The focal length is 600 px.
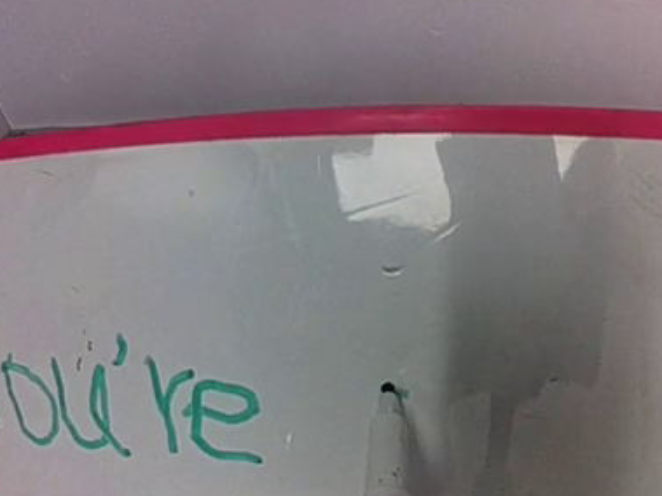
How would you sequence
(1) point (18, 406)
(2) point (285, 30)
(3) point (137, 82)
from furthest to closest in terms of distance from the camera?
(3) point (137, 82)
(2) point (285, 30)
(1) point (18, 406)

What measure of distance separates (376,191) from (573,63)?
0.435 meters

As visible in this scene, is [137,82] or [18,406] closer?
[18,406]

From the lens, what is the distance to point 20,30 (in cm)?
66.3

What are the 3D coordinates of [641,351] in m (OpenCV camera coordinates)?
(0.069, 0.023, 0.119)

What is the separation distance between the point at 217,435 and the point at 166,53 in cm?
56.2

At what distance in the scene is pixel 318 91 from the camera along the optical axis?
0.602m

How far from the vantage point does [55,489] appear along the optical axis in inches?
7.06

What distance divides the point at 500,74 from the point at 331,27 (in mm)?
163

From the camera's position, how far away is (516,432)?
132mm

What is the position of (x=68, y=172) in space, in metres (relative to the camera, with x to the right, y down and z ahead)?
(-0.069, -0.020, 0.147)

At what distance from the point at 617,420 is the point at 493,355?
3.4 centimetres

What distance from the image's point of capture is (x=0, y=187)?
6.10 inches

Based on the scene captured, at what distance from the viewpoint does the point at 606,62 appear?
0.467 m

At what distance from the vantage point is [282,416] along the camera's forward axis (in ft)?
0.483

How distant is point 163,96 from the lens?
2.224 feet

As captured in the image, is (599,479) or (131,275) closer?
(599,479)

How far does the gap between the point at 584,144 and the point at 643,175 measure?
14mm

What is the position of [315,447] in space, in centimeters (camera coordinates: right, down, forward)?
(-0.4, 5.1, 14.7)

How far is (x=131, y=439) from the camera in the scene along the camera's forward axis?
16.3cm

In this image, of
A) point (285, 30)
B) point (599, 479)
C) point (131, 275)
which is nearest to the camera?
point (599, 479)

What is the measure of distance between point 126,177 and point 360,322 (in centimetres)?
6.7

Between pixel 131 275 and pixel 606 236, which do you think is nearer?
pixel 606 236
